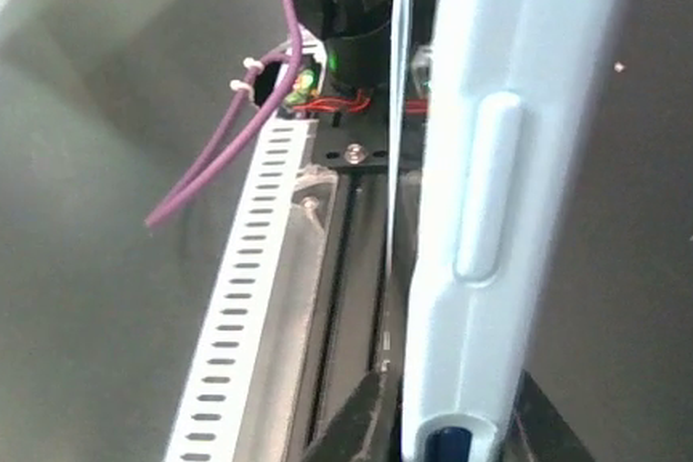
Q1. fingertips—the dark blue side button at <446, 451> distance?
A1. Approx. 2.2 centimeters

